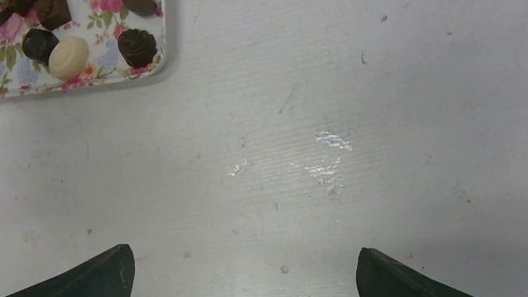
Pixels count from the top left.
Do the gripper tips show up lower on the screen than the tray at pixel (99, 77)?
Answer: yes
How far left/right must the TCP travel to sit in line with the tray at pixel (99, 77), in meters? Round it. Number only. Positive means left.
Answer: 0.12
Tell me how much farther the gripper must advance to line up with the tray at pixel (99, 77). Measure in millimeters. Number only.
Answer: 205
